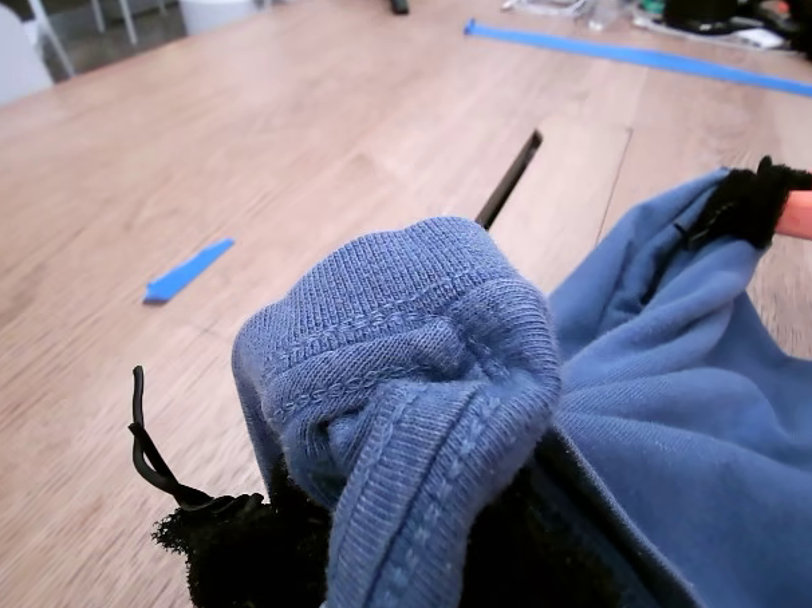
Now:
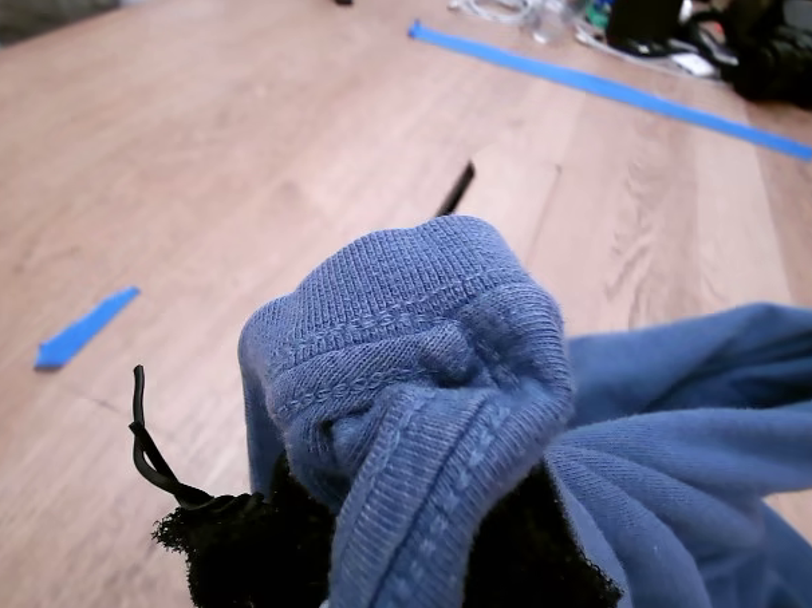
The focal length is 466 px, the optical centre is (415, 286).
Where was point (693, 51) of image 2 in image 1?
[758, 26]
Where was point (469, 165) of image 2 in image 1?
[535, 133]
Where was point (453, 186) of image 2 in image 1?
[521, 152]
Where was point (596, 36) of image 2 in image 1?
[654, 20]
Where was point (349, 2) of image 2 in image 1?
[405, 11]
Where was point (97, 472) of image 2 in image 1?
[203, 385]
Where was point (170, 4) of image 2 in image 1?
[245, 25]
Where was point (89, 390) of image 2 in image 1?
[192, 320]
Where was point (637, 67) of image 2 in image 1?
[700, 44]
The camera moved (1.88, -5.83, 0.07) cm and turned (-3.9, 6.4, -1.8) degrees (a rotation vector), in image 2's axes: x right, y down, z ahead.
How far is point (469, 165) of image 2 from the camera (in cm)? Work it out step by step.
Match in image 1: (535, 133)
Lens distortion: small
Corrected for the turn = (535, 133) rotated by (3.9, -6.4, 1.8) degrees = (488, 104)
Disparity in y = 104 - 165 = -61 px
Pixels from centre = 104 - 286 = -182 px
Depth = (focal length · move down - pixels from centre · move ahead) / disparity = (466 · (-5.83) - (-182) · 0.07) / (-61) = (-2716.78 - (-12.74)) / (-61) = -2704.04 / (-61) = 44.3 cm
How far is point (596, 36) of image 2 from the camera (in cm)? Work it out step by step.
Match in image 1: (654, 20)
Lens distortion: small
Corrected for the turn = (654, 20) rotated by (3.9, -6.4, 1.8) degrees = (608, -2)
Disparity in y = -2 - 36 = -38 px
Pixels from centre = -2 - 286 = -288 px
Depth = (focal length · move down - pixels from centre · move ahead) / disparity = (466 · (-5.83) - (-288) · 0.07) / (-38) = (-2716.78 - (-20.16)) / (-38) = -2696.62 / (-38) = 71.0 cm
